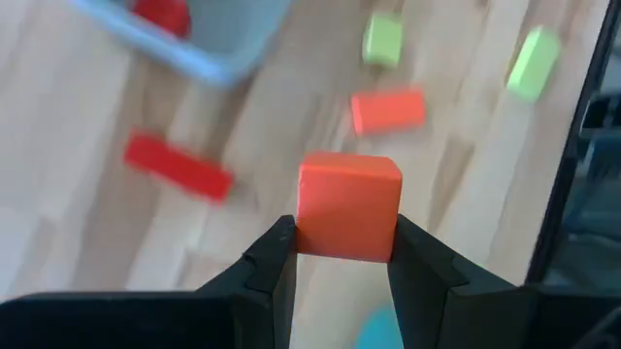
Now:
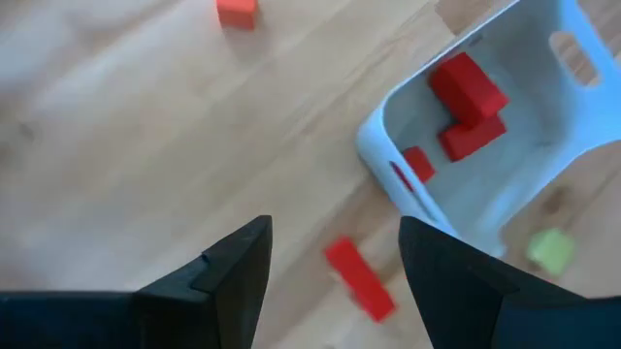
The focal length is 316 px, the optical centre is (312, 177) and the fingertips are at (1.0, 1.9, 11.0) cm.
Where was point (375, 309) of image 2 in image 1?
[214, 190]
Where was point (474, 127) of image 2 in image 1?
out of view
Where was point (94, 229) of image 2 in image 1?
out of view
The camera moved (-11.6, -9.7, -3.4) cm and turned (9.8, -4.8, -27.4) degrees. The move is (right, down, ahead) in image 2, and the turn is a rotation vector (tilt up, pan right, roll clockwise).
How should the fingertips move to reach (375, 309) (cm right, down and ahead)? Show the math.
Same point in image 1: (214, 190)
Lens distortion: small
Corrected for the turn = (214, 190) rotated by (-9.8, 4.8, 27.4) degrees = (233, 202)
Shift in x = 233 - 375 = -142 px
Pixels from centre = 233 - 312 = -79 px
Depth = (focal length × move right - pixels from centre × move ahead) / shift = (316 × (-11.6) - (-79) × (-3.4)) / (-142) = (-3665.6 - 268.6) / (-142) = -3934.2 / (-142) = 27.7 cm
Right of the camera ≈ 5.6 cm
Down from the camera ≈ 11.7 cm
Offset = (right, down, depth) - fingertips = (5.6, 11.7, 27.7) - (1.0, 1.9, 11.0) = (4.6, 9.8, 16.7) cm
Would the fingertips close on that exact spot? no
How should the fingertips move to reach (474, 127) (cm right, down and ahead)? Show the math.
Same point in image 1: out of view, so can't triangulate
Depth ≈ 29.2 cm
Right of the camera ≈ 15.1 cm
Down from the camera ≈ -4.7 cm
Offset = (right, down, depth) - fingertips = (15.1, -4.7, 29.2) - (1.0, 1.9, 11.0) = (14.1, -6.6, 18.2) cm
Would the fingertips close on that exact spot? no
